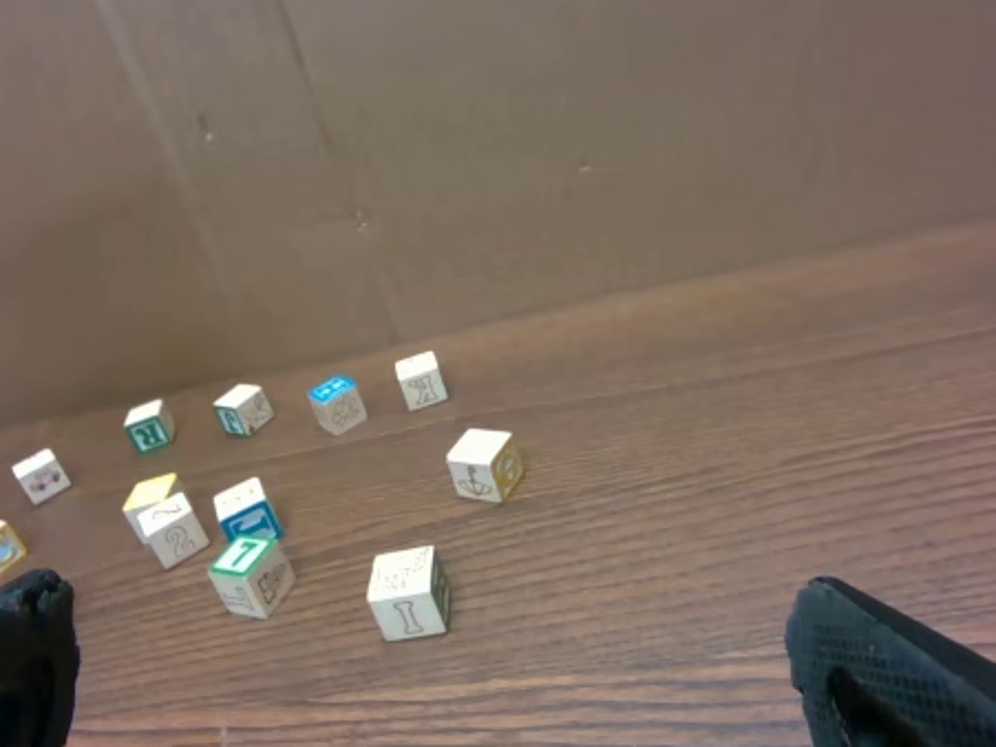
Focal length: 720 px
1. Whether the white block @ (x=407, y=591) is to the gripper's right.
No
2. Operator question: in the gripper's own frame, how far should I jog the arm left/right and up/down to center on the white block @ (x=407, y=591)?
Left: 2.0cm, down: 16.5cm
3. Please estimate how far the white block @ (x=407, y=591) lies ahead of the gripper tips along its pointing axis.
Around 17.9cm
